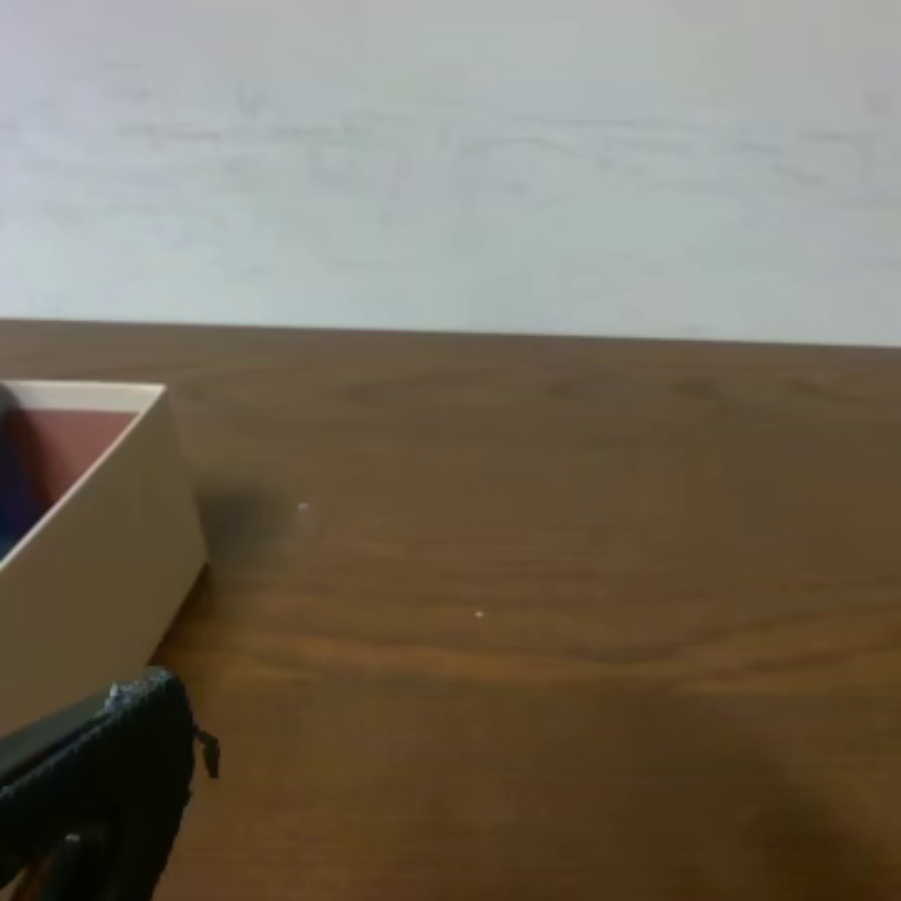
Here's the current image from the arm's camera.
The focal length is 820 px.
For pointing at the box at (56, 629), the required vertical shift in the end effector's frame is down.
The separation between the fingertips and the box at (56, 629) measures 23.3 centimeters.
